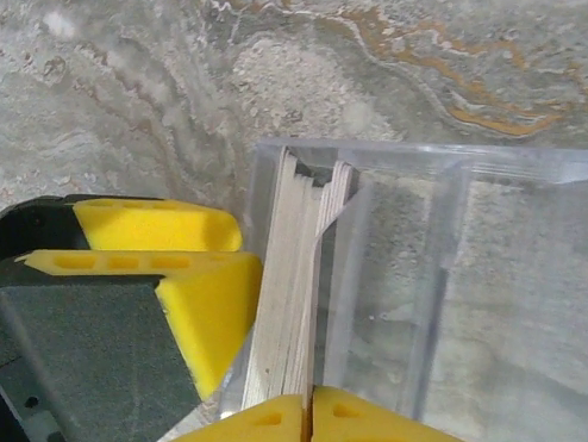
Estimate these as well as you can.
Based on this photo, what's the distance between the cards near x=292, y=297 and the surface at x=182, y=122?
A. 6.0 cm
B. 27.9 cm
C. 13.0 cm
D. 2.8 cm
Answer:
C
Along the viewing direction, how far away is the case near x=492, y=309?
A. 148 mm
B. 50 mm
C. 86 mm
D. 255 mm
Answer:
A
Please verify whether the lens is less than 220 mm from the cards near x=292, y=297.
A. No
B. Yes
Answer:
B
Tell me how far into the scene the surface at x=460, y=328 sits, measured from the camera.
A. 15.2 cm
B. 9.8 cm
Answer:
A
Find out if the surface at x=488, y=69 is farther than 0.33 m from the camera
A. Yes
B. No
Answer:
B
